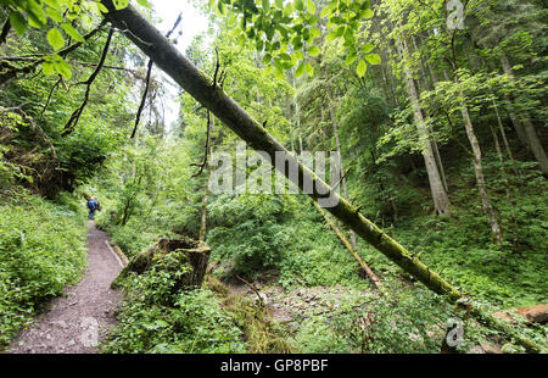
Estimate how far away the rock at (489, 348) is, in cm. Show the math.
Edges: (480, 346), (500, 349)
Real size ≈ 32.1 cm
Size in pixels = √((500 − 480)² + (349 − 346)²) = 20 px
Focal length ≈ 200 px
Distance = focal length × real size ÷ size in pixels = 200 × 32.1 ÷ 20 = 321.0 cm
